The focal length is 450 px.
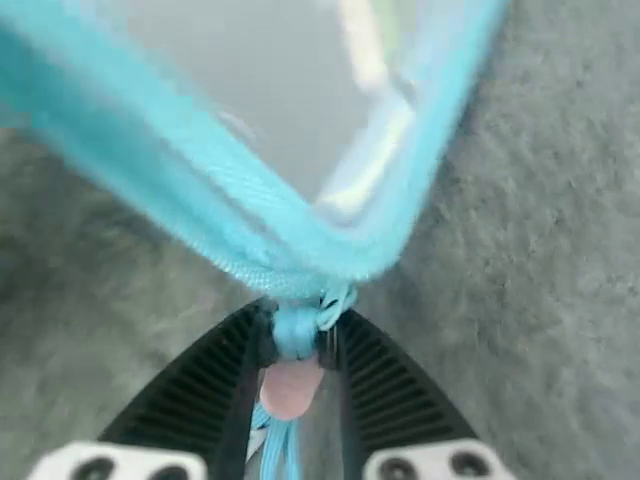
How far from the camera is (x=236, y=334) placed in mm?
111

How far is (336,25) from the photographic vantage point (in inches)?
8.81

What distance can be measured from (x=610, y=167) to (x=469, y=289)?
10.8 cm

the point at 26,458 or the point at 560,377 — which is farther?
the point at 560,377

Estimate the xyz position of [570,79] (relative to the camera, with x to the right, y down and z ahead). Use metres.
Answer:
(0.131, -0.088, 0.246)

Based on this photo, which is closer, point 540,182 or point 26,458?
point 26,458

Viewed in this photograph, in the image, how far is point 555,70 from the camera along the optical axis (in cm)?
24.5

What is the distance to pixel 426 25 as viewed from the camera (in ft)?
0.759

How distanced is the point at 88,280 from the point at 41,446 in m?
0.071

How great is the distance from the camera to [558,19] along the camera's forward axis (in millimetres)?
248

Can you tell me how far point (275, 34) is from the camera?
0.715 feet

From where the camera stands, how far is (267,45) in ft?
0.711

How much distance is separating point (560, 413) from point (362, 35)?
0.212 m

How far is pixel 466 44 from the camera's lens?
0.763 ft

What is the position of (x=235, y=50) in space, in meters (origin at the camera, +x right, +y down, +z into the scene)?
(-0.044, -0.090, 0.213)

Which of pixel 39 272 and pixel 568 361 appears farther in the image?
pixel 568 361
